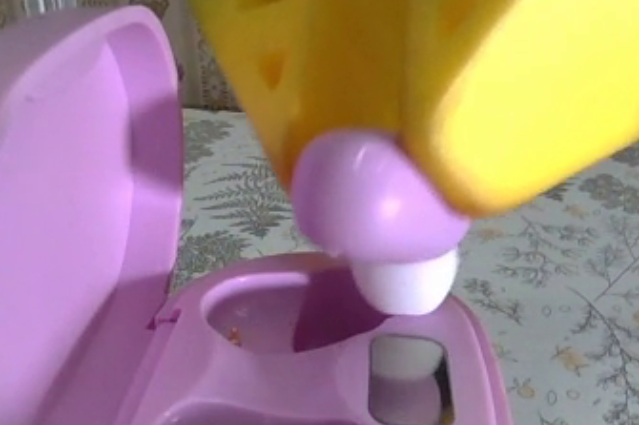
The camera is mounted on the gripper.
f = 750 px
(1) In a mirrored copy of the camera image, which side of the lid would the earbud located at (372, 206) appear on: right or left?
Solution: Left.
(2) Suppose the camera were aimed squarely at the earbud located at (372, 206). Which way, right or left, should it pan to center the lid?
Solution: Left.
